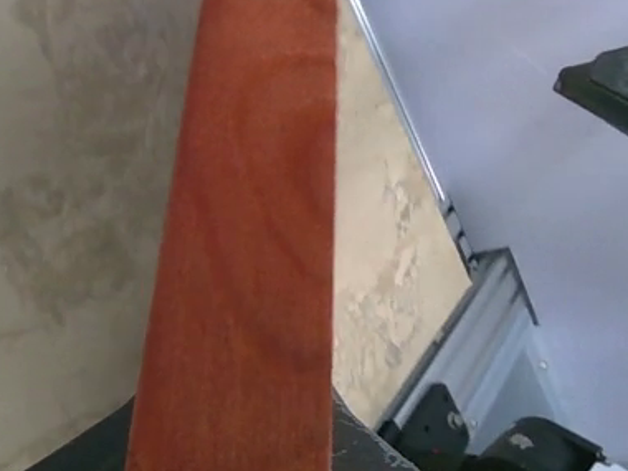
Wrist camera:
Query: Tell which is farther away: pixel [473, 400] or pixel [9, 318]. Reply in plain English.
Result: From the camera's viewpoint, the farther of pixel [473, 400] and pixel [9, 318] is pixel [473, 400].
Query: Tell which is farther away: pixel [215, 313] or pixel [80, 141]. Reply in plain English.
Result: From the camera's viewpoint, the farther of pixel [215, 313] and pixel [80, 141] is pixel [80, 141].
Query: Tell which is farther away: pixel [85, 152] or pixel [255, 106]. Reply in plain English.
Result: From the camera's viewpoint, the farther of pixel [85, 152] and pixel [255, 106] is pixel [85, 152].
